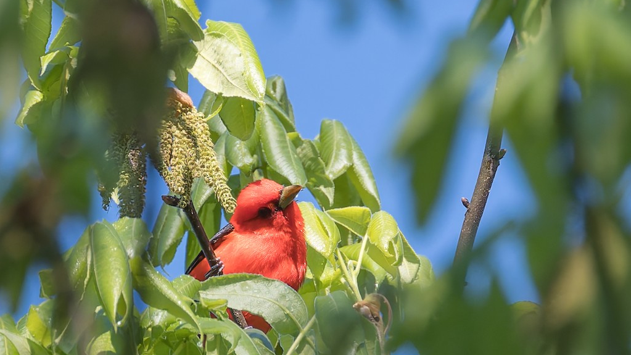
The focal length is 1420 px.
Say the depth of the brown branch at x=484, y=175. Give it in centimetres. Number only.
Answer: 86.6
Am I right that the brown branch at x=484, y=175 is wider than 2 centimeters? (Y/N)
Answer: N.
How long is the yellow-green flower spike at x=190, y=154, measured along its longest visible side? Give it in centimetres. Number only.
Answer: 7.2
distance the yellow-green flower spike at x=190, y=154 and the brown branch at x=484, y=175
Give it in centimetres. Number only.
Answer: 18.5
